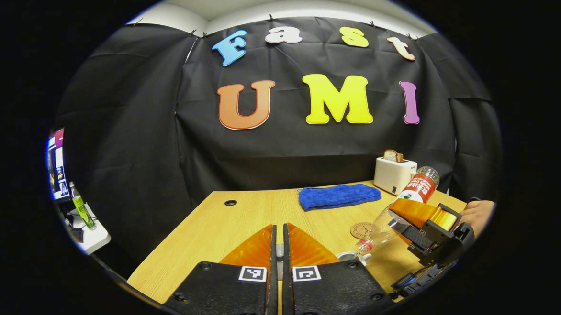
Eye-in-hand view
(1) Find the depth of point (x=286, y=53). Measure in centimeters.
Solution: 65.1 centimeters
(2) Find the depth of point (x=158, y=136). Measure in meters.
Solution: 0.567 meters
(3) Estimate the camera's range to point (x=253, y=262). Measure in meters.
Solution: 0.072 meters
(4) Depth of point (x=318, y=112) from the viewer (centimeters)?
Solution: 67.1 centimeters
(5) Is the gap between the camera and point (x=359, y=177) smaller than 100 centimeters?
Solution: yep
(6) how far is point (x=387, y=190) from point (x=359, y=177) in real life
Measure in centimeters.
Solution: 18.1 centimeters
